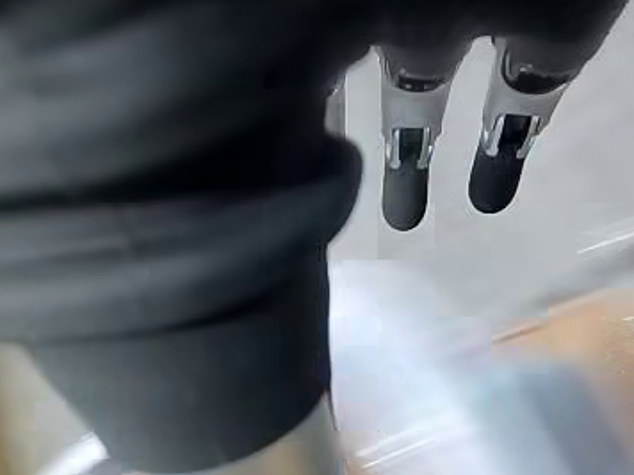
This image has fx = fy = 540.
> The point at (x=66, y=369) vs the point at (x=576, y=344), which is nearer the lens?
The point at (x=66, y=369)
> which is nearer, the point at (x=458, y=40) or the point at (x=8, y=136)
The point at (x=8, y=136)
> Roughly how far is the point at (x=576, y=344) from the point at (x=113, y=397) in the actual scene, in cm?
52.4 cm
> How far does the point at (x=168, y=442) lie from the point of view of this shot, in cm?
6.7 cm
> How far is the point at (x=168, y=349) from me, looking through this camera, in cm?
6.1 cm
